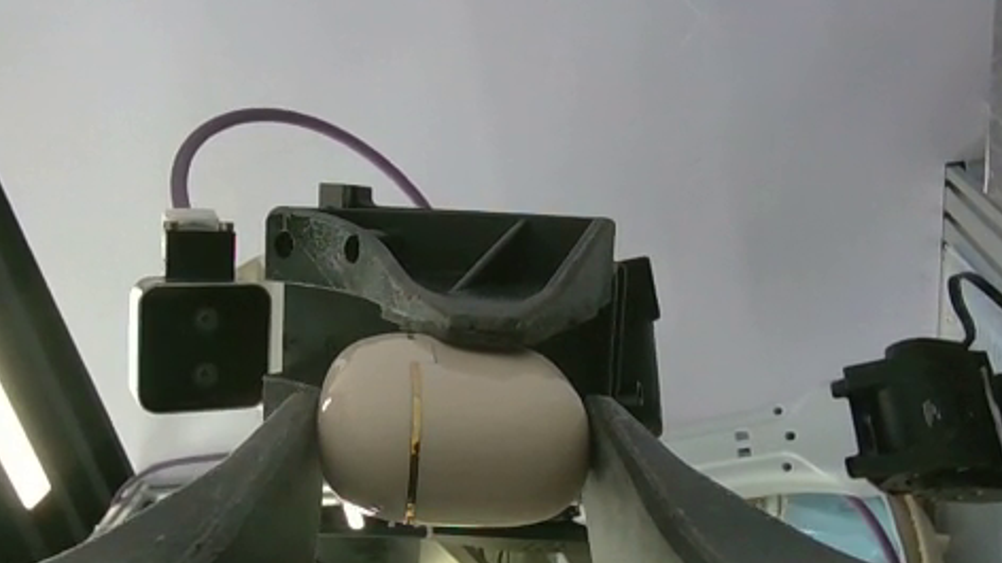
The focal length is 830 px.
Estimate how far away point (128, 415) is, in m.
0.98
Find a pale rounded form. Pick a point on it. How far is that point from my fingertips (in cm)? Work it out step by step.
Where the fingertips would meet: pixel (460, 404), depth ≈ 14.9 cm
Pale rounded form: pixel (440, 434), depth ≈ 12.7 cm
Forward = object depth - fingertip depth = 12.7 - 14.9 = -2.2 cm
Right of the fingertips ≈ -0.3 cm
Down from the fingertips ≈ 0.2 cm
Total distance = √(forward² + right² + down²) = √((-2.2)² + (-0.3)² + 0.2²) = 2.2 cm
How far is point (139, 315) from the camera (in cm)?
25.8
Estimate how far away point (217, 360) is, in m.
0.27
